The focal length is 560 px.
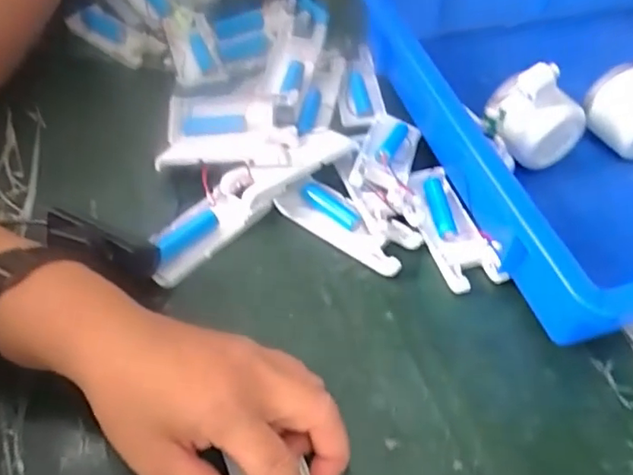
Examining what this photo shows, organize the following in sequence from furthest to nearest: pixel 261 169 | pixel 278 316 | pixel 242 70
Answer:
pixel 242 70 → pixel 261 169 → pixel 278 316

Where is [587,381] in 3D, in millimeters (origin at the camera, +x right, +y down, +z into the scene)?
(166, 88, 340)

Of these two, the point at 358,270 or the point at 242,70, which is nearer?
the point at 358,270

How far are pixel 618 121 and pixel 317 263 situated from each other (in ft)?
0.841

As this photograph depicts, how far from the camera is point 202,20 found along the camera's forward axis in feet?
1.776

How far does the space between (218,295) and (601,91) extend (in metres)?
0.324

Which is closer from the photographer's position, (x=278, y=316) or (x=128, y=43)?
(x=278, y=316)

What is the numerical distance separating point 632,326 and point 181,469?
28.1cm

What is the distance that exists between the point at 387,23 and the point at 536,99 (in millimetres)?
137

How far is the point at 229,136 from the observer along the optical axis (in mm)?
432

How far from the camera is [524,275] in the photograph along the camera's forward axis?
13.55 inches

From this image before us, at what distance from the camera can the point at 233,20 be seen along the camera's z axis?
22.25 inches

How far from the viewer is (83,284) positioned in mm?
309

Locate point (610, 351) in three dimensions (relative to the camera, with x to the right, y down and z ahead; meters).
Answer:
(0.187, 0.072, 0.351)

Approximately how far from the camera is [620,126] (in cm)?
42.2

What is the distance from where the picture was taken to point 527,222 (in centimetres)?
32.2

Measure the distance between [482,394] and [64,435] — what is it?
0.242 metres

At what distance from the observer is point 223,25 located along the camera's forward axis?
1.840ft

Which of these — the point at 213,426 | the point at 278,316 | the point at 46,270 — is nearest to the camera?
the point at 213,426

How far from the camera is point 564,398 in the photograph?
333 mm

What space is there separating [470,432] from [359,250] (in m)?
0.138

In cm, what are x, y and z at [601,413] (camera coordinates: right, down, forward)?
(16.8, 10.4, 32.6)
